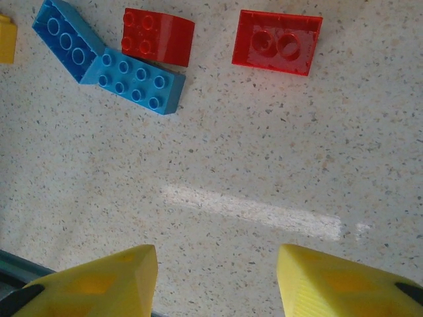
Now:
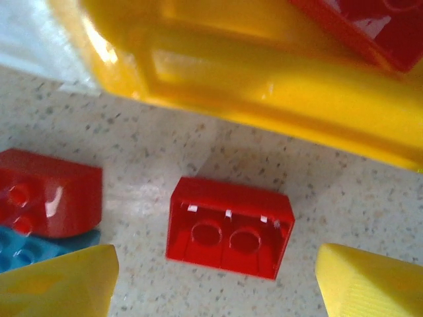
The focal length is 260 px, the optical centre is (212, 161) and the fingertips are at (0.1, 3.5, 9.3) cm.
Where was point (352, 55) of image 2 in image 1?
out of view
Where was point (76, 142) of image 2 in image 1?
[181, 5]
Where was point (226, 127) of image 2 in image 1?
out of view
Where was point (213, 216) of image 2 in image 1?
[268, 24]
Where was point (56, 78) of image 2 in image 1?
out of view
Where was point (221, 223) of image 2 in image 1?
[272, 29]
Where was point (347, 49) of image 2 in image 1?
out of view
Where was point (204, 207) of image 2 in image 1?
[262, 15]
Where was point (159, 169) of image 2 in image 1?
[232, 19]
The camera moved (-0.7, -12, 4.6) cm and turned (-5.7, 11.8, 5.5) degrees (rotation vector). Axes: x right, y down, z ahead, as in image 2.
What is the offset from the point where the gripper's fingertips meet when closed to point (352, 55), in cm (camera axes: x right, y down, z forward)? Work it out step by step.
In image 1: out of view, so can't triangulate
Depth ≈ 8.5 cm
Right of the camera = (x - centre x) × depth / focal length = (352 - 212) × 8.5 / 260 = 4.6 cm
Down from the camera = (y - centre y) × depth / focal length = (55 - 161) × 8.5 / 260 = -3.5 cm
Offset = (right, down, depth) - fingertips = (4.6, -3.5, 8.5) - (0.1, 3.5, 9.3) = (4.5, -7.0, -0.8) cm
Is that point where the fingertips would close? no
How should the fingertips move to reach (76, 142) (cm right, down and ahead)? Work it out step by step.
In image 1: (181, 5)
Lens distortion: small
With the camera's turn undone = (181, 5) rotated by (5.7, -11.8, -5.5) degrees = (102, -36)
Parallax in y = -36 - 142 = -178 px
Pixels from centre = -36 - 161 = -197 px
Depth = (focal length × move down - pixels from centre × move ahead) / parallax = (260 × (-12) - (-197) × 4.6) / (-178) = (-3120 - (-906.2)) / (-178) = -2213.8 / (-178) = 12.4 cm
Right of the camera = (x - centre x) × depth / focal length = (76 - 212) × 12.4 / 260 = -6.5 cm
Down from the camera = (y - centre y) × depth / focal length = (142 - 161) × 12.4 / 260 = -0.9 cm
Offset = (right, down, depth) - fingertips = (-6.5, -0.9, 12.4) - (0.1, 3.5, 9.3) = (-6.6, -4.4, 3.1) cm
Is that point where the fingertips would close? no
